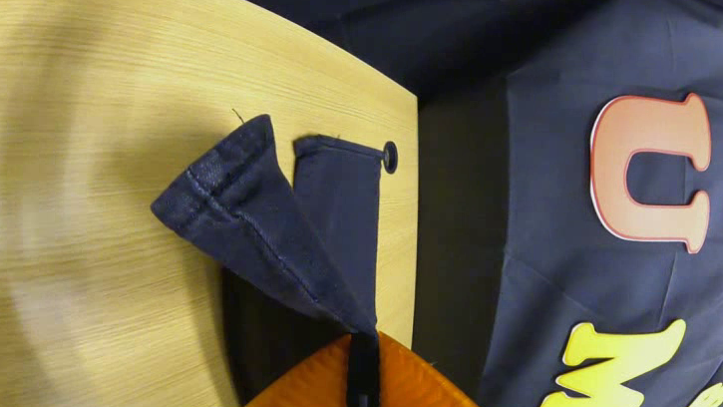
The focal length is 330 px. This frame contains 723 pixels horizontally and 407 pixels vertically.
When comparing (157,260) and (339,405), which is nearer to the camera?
(339,405)

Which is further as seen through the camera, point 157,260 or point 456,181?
point 456,181

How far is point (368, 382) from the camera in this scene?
9.2 centimetres

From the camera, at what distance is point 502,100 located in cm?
46.5

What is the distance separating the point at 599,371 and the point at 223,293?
63.0cm

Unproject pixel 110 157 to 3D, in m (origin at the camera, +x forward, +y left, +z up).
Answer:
(0.135, 0.140, 0.030)

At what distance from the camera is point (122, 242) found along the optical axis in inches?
5.67

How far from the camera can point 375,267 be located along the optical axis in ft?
1.405

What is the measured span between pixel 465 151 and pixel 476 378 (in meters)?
0.491

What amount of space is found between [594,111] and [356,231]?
43.4 centimetres

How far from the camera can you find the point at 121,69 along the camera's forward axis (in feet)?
0.424

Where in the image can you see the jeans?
(294, 229)

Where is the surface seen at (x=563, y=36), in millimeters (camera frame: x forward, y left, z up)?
(395, -343, 330)

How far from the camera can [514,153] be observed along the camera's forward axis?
0.462 meters

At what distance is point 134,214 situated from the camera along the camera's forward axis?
15.2cm

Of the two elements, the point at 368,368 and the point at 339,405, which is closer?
the point at 339,405

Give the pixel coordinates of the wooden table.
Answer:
(64, 175)

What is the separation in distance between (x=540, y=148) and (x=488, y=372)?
470 mm

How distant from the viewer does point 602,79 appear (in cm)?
37.7
